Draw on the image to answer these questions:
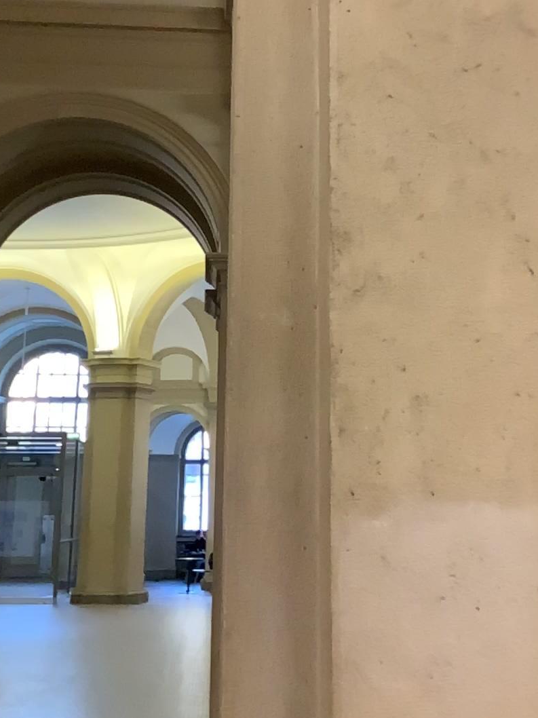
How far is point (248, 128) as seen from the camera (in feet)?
7.29

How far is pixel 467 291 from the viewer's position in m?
2.02

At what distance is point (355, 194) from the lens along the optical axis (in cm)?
204

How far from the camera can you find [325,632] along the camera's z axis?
2.06m

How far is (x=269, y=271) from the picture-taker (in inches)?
86.3

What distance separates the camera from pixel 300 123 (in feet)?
7.38

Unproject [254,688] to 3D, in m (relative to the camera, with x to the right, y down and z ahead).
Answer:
(-0.03, 0.60, 2.07)

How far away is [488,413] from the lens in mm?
1988

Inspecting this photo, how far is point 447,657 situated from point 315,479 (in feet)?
1.37

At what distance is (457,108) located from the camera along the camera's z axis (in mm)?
2066

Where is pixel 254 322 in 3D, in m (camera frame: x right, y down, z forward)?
(-0.03, -0.07, 2.17)

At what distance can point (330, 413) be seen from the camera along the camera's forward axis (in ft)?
6.72

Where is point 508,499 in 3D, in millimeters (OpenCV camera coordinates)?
(429, 251, 1966)
